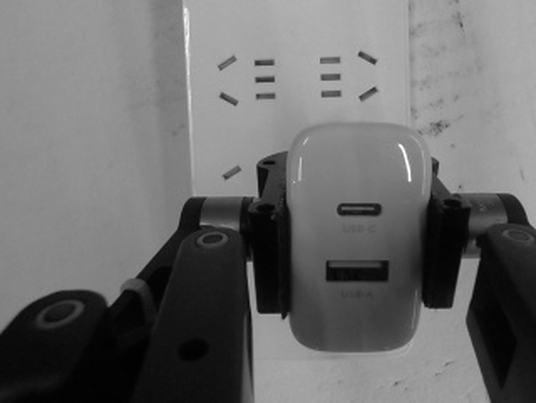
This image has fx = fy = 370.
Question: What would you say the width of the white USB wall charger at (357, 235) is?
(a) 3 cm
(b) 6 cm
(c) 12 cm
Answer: a

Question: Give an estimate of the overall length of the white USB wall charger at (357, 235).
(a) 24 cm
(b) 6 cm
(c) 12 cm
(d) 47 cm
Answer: b

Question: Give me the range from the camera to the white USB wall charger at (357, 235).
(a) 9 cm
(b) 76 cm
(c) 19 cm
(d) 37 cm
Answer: a

